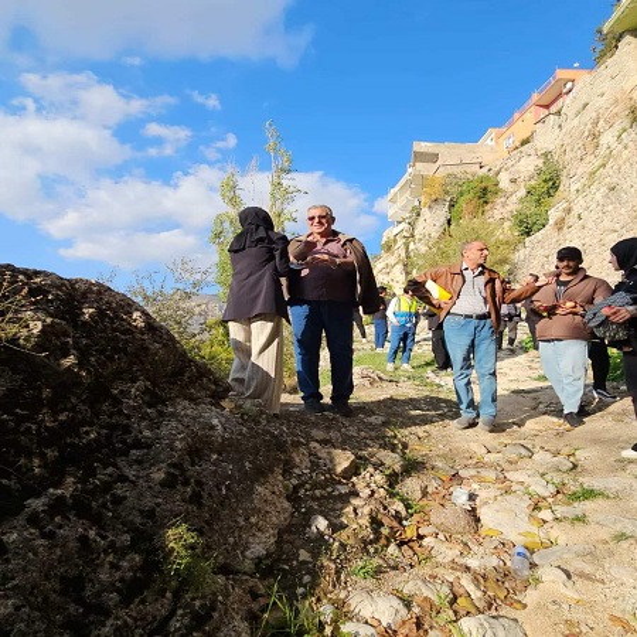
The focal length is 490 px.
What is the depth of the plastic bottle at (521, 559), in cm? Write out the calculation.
Edges: (521, 545), (521, 578)
True span ≈ 16.6 cm
Span in the image = 578 - 545 = 33 px
Distance = focal length · true span / span in the image = 490 · 16.6 / 33 = 246.5 cm
